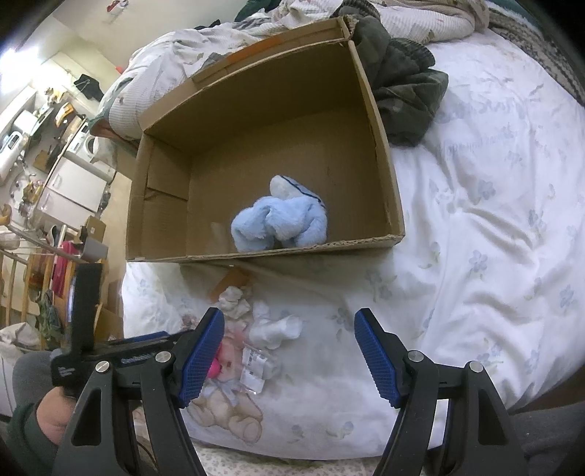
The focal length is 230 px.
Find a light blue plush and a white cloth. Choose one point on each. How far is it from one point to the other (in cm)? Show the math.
Light blue plush: pixel (282, 223), depth ≈ 17.3 cm
White cloth: pixel (274, 326), depth ≈ 17.0 cm
Difference in the image plane ≈ 8.0 cm
Depth difference = 17.3 - 17.0 = 0.3 cm
Distance = √(difference in the image plane² + depth difference²) = √(8.0² + 0.3²) = 8.0 cm
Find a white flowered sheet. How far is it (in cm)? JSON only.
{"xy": [475, 238], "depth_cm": 16.4}
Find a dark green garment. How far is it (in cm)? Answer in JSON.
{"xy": [402, 92], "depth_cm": 18.0}
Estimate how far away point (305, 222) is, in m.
0.187
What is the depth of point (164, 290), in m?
0.296
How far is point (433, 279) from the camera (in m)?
0.158
